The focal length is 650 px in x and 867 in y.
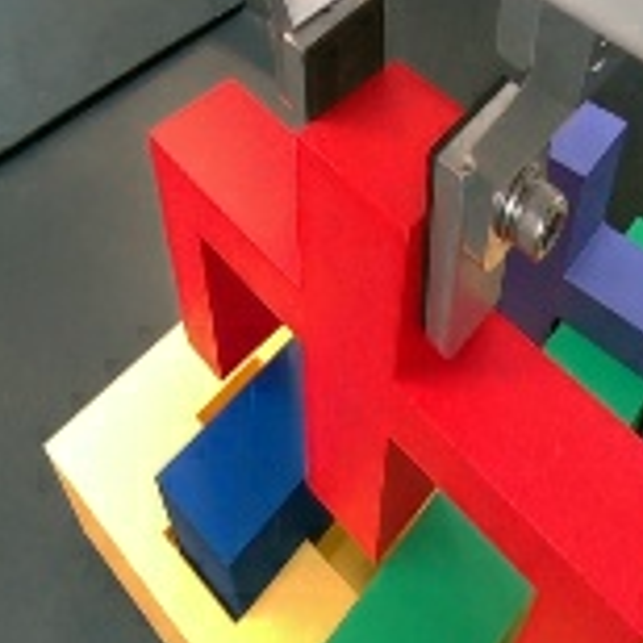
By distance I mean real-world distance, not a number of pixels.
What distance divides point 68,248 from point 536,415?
33.0cm

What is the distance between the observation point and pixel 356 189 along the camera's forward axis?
0.13 meters

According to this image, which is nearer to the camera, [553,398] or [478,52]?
[553,398]

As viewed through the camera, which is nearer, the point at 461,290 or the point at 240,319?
the point at 461,290

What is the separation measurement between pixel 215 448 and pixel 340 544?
0.218ft

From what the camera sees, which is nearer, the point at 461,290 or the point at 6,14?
the point at 461,290

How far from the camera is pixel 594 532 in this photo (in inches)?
5.00

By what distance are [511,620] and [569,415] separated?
0.206 ft

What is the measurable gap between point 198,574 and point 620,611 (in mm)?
153

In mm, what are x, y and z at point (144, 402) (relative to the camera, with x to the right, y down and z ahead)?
(-71, 25, 266)

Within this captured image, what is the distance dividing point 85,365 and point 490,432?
0.27m

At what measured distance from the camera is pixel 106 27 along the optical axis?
489 millimetres

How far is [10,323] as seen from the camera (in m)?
0.37

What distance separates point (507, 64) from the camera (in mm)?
395

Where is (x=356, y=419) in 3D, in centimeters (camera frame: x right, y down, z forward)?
(0.9, 1.9, 16.5)

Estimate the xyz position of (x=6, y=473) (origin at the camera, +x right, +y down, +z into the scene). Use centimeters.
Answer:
(-15.0, 5.5, 31.5)

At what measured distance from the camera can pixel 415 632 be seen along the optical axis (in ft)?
0.59

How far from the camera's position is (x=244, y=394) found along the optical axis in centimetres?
22.9

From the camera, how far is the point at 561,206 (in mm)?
112

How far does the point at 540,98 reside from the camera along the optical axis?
0.11 meters

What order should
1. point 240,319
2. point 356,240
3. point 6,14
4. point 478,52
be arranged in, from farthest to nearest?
1. point 6,14
2. point 478,52
3. point 240,319
4. point 356,240

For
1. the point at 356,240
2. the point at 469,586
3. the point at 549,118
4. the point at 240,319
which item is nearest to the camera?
the point at 549,118

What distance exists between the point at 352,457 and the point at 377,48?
78 mm
